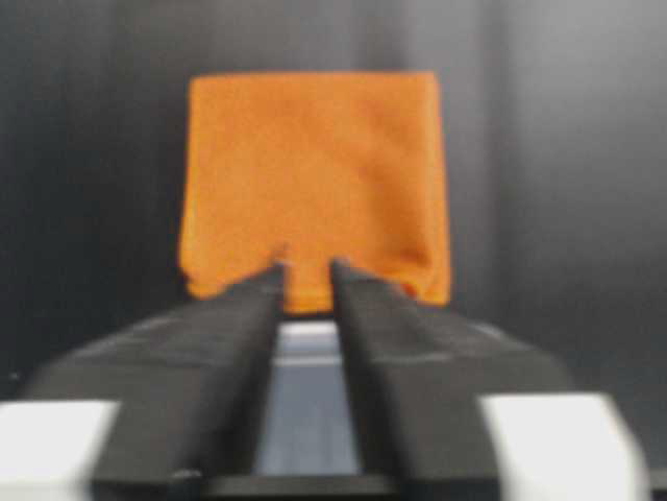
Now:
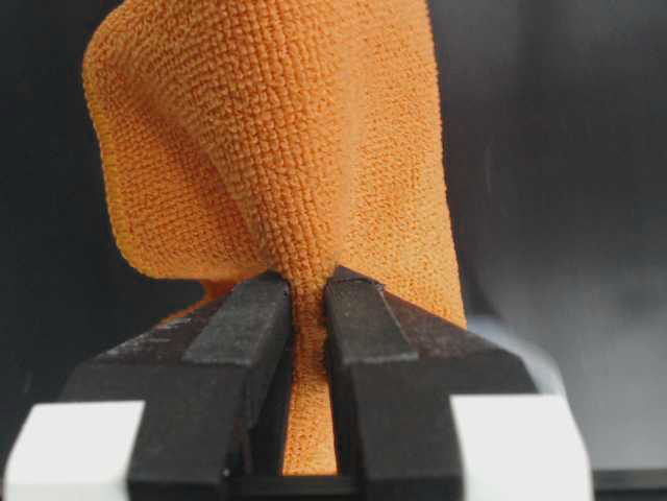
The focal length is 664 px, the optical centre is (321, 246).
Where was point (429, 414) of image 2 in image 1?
on the gripper
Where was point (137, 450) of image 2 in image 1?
on the gripper
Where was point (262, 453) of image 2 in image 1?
on the gripper
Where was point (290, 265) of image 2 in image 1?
moved
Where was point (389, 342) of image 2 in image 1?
on the gripper
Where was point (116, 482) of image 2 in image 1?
on the gripper
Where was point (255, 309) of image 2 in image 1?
on the gripper
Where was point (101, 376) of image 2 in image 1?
on the gripper
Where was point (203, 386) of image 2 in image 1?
on the gripper
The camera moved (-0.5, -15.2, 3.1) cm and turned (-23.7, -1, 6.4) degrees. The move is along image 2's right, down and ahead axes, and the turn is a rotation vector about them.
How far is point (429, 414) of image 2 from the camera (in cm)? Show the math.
Match in image 1: it moves with the camera, so can't triangulate
Depth by eye ≈ 8.7 cm
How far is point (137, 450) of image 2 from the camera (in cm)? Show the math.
Match in image 1: it moves with the camera, so can't triangulate
Depth by eye ≈ 8.0 cm
